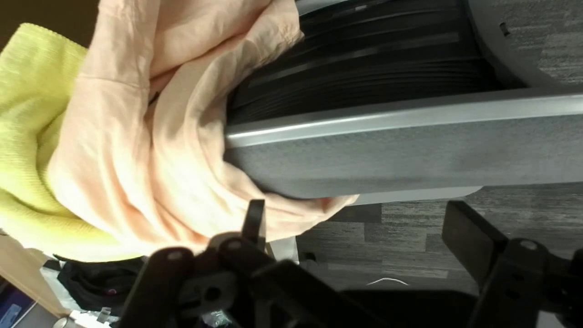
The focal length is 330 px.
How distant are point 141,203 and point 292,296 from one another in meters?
0.140

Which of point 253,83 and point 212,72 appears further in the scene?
point 253,83

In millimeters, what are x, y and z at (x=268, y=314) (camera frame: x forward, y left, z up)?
(97, 7, -43)

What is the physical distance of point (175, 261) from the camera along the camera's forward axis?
0.104 m

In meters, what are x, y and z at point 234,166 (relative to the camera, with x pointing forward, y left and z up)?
(0.185, 0.032, -0.001)

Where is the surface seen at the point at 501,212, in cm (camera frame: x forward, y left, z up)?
(156.6, -97.8, -21.9)

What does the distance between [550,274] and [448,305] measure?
46 mm

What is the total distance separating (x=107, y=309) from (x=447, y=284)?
1869mm

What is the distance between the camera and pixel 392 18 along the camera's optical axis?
580mm

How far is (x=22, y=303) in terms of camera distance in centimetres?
272.2

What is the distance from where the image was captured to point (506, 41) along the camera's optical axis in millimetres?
414

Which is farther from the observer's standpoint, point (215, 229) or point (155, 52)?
point (155, 52)

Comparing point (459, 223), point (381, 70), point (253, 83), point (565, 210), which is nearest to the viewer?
point (459, 223)

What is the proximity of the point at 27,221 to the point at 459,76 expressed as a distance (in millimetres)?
463

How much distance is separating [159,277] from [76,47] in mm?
258

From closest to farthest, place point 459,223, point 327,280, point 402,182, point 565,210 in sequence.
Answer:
point 459,223 → point 402,182 → point 565,210 → point 327,280

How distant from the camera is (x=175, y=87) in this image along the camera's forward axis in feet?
0.717

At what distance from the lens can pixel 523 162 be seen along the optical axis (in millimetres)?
157

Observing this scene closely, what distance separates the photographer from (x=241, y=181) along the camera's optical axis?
18.7cm

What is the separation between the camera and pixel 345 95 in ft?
1.497

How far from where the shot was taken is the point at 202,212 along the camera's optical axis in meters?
0.198

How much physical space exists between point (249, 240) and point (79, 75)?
16.5 centimetres

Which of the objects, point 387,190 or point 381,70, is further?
point 381,70
